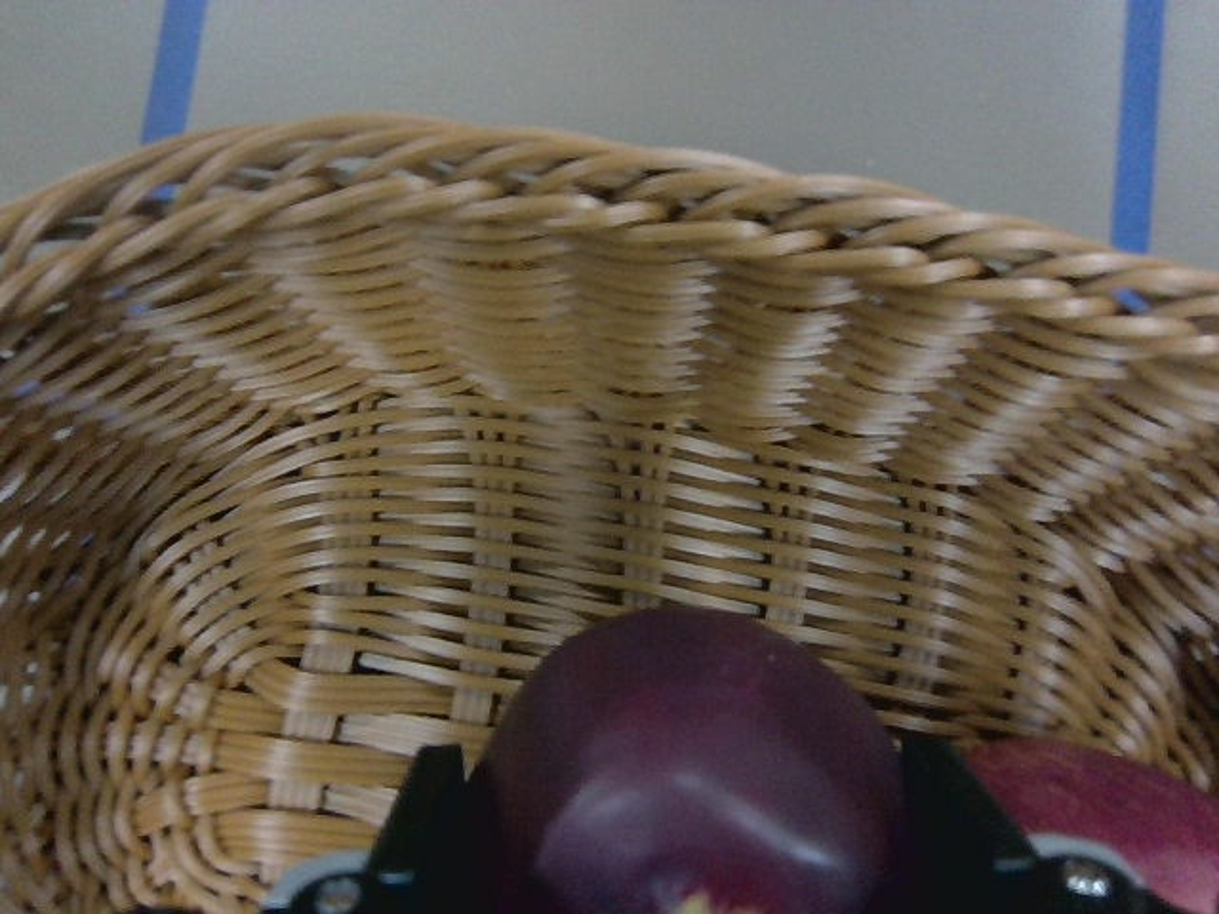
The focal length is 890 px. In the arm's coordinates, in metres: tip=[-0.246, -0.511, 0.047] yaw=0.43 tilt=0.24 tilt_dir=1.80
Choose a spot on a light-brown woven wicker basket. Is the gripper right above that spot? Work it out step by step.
Light-brown woven wicker basket: at (387, 400)
Going straight down, the gripper lands at: (678, 775)
Offset right in the image ≈ -0.058 m
Offset up in the image ≈ 0.075 m
Image right, in the arm's axes = (cos(yaw), sin(yaw)) = (cos(0.43), sin(0.43)) = (0.909, 0.417)
Image up, in the arm's axes = (-sin(yaw), cos(yaw)) = (-0.417, 0.909)
Move = offset right × image right + offset up × image up = -0.058 × (0.909, 0.417) + 0.075 × (-0.417, 0.909) = (-0.084, 0.044) m
Goal = tip + move = (-0.246, -0.511) + (-0.084, 0.044) = (-0.330, -0.467) m
Length of the move = √((-0.084)² + 0.044²) = 0.095 m
Lined up (within 0.02 m)? 0.095 ≥ 0.02, so no
